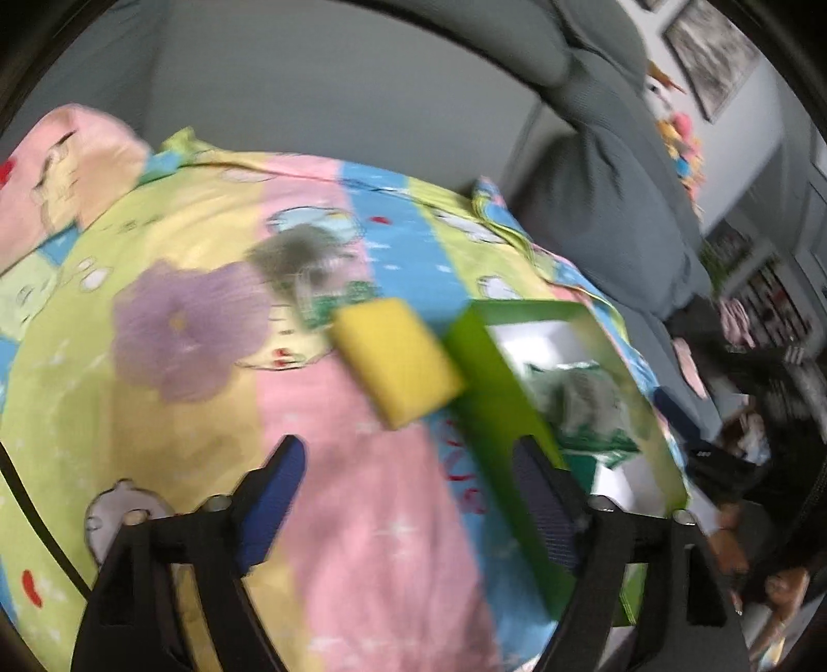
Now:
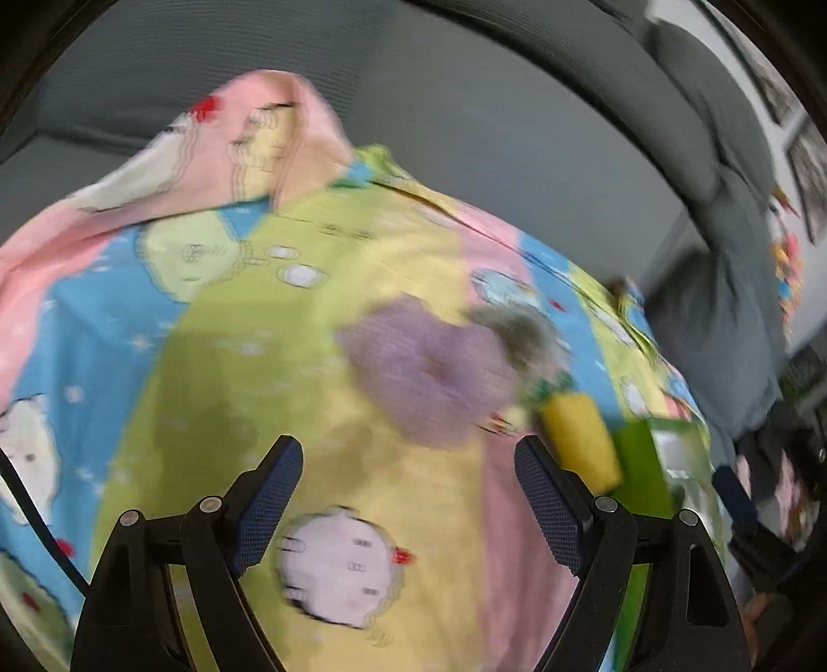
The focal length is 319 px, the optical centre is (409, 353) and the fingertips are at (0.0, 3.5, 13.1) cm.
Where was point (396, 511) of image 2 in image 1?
[167, 473]
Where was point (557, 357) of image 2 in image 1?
[343, 268]
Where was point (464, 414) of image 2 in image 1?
[225, 358]
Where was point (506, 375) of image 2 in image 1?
[262, 302]
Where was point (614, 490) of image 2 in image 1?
[455, 401]
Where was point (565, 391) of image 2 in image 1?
[358, 302]
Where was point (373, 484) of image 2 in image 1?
[145, 451]
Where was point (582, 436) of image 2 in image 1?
[369, 348]
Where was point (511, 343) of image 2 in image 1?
[279, 268]
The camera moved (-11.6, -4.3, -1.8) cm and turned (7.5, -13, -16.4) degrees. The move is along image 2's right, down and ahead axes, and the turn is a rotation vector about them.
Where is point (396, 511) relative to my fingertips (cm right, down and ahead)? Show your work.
Same point in image 1: (167, 473)
Lens distortion: too large to triangulate
Depth ≈ 17.4 cm
Right of the camera ≈ -0.7 cm
Down from the camera ≈ 9.4 cm
From the fingertips = (right, down, depth) - fingertips = (-0.7, 9.4, 17.4) - (0.0, 3.5, 13.1) = (-0.7, 5.9, 4.3) cm
Is that point where the fingertips would close? no
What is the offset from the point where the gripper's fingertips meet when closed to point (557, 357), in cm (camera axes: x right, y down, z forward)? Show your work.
Same point in image 1: (343, 268)
Lens distortion: too large to triangulate
Depth ≈ 25.5 cm
Right of the camera ≈ 12.8 cm
Down from the camera ≈ 0.3 cm
From the fingertips = (right, down, depth) - fingertips = (12.8, 0.3, 25.5) - (0.0, 3.5, 13.1) = (12.8, -3.2, 12.4) cm
Is that point where the fingertips would close? no
